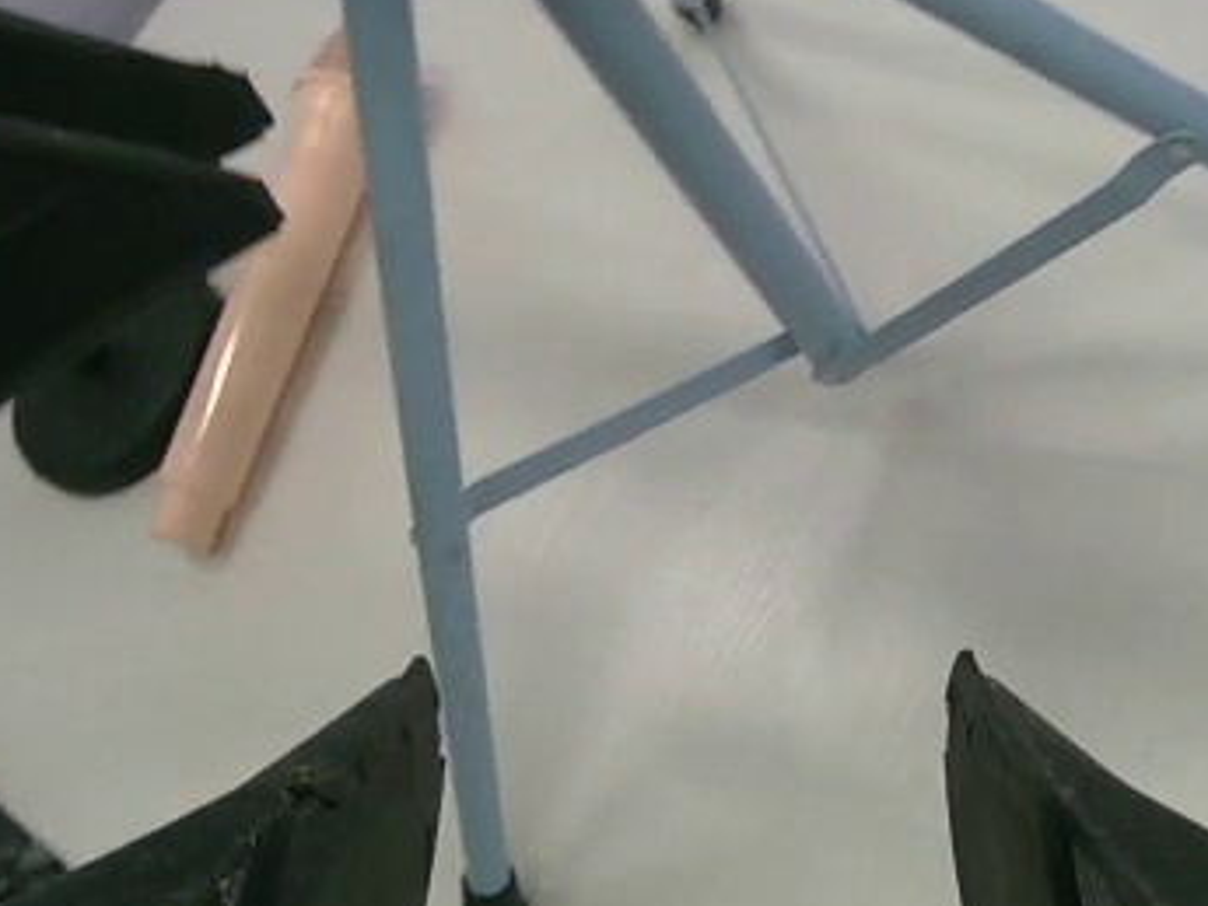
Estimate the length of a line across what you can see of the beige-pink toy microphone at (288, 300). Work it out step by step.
True span ≈ 3.3 cm
Edges: (237, 283), (317, 311)
Span in pixels = √((317 − 237)² + (311 − 283)²) = 85 px
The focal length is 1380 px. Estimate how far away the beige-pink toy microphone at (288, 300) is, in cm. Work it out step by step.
Distance from the camera = focal length × true span ÷ span in pixels = 1380 × 3.3 ÷ 85 = 53.6 cm
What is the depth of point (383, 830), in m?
0.120
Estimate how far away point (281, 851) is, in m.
0.095
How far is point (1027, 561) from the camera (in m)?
0.416
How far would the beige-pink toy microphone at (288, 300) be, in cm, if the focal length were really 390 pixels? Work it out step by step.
Distance from the camera = focal length × true span ÷ span in pixels = 390 × 3.3 ÷ 85 = 15.1 cm
